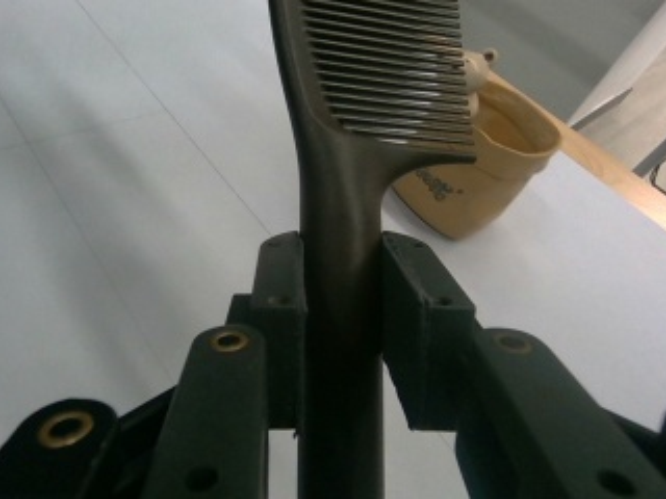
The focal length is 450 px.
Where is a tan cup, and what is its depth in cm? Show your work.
Position in the image: (456, 194)
Endpoints: (426, 222), (534, 104)
Size in the image = √((534 - 426)² + (222 - 104)²) = 160 px
Real size ≈ 10.0 cm
Depth = focal length · real size / size in the image = 450 · 10.0 / 160 = 28.1 cm
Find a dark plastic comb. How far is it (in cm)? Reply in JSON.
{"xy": [369, 53], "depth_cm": 9.3}
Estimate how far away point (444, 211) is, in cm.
28.6
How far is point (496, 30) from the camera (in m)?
1.62
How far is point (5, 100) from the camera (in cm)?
28.9
